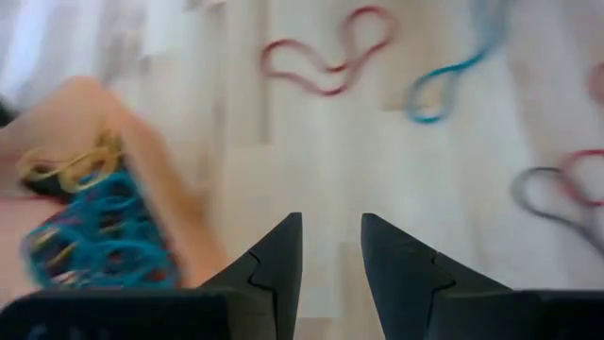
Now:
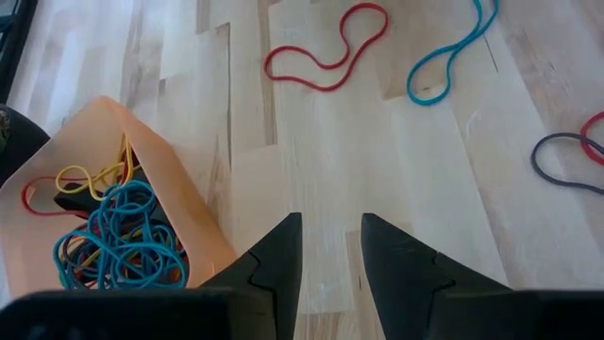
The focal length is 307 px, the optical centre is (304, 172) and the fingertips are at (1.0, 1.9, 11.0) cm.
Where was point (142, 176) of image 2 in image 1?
[125, 167]
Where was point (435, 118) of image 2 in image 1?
[432, 137]
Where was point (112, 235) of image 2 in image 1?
[91, 229]
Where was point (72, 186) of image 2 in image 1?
[43, 169]
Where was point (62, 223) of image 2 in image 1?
[34, 209]
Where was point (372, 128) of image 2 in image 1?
[369, 139]
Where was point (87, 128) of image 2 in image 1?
[63, 109]
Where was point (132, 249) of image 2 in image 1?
[113, 246]
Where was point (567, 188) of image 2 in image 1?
[547, 220]
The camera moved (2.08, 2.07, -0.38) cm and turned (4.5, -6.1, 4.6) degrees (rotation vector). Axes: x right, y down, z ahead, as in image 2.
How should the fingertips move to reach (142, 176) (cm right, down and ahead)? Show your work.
Same point in image 1: (125, 167)
Lens distortion: small
With the camera's turn undone = (125, 167) rotated by (-4.5, 6.1, -4.6) degrees = (167, 203)
Disparity in y = 203 − 176 = 27 px
Pixels from centre = 203 − 172 = 31 px
Depth = (focal length × move down − pixels from centre × move ahead) ÷ disparity = (307 × 2.07 − 31 × (-0.38)) ÷ 27 = (635.49 − (-11.78)) ÷ 27 = 647.27 ÷ 27 = 24.0 cm
Right of the camera = (x − centre x) × depth ÷ focal length = (142 − 304) × 24.0 ÷ 307 = -12.7 cm
Down from the camera = (y − centre y) × depth ÷ focal length = (176 − 172) × 24.0 ÷ 307 = 0.3 cm
From the fingertips = (right, down, depth) − fingertips = (-12.7, 0.3, 24.0) − (1.0, 1.9, 11.0) = (-13.7, -1.6, 13.0) cm
If I closed now, would that point be between the fingertips? no
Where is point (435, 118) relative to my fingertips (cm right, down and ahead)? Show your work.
Same point in image 1: (432, 137)
Lens distortion: small
With the camera's turn undone = (432, 137) rotated by (-4.5, 6.1, -4.6) degrees = (469, 148)
Disparity in x = 469 − 435 = 34 px
Pixels from centre = 469 − 304 = 165 px
Depth = (focal length × move right − pixels from centre × move ahead) ÷ disparity = (307 × 2.08 − 165 × (-0.38)) ÷ 34 = (638.56 − (-62.7)) ÷ 34 = 701.26 ÷ 34 = 20.6 cm
Right of the camera = (x − centre x) × depth ÷ focal length = (435 − 304) × 20.6 ÷ 307 = 8.8 cm
Down from the camera = (y − centre y) × depth ÷ focal length = (118 − 172) × 20.6 ÷ 307 = -3.6 cm
From the fingertips = (right, down, depth) − fingertips = (8.8, -3.6, 20.6) − (1.0, 1.9, 11.0) = (7.8, -5.5, 9.6) cm
If I closed now, would that point be between the fingertips? no
